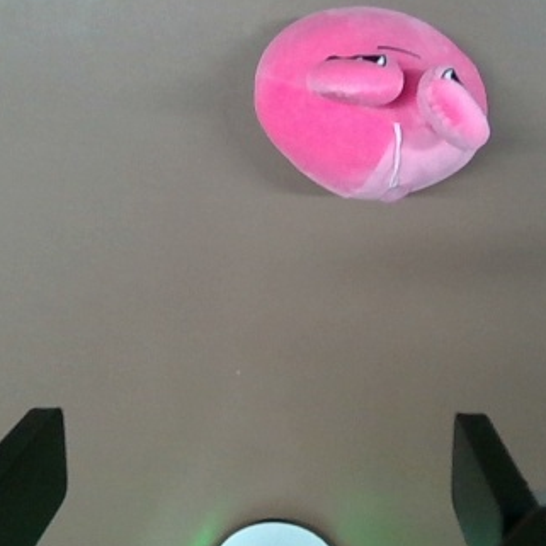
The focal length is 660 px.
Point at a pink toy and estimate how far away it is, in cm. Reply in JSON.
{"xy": [373, 104], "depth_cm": 42.0}
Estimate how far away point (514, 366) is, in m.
0.644
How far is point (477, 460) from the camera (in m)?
0.130
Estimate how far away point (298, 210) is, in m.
0.616
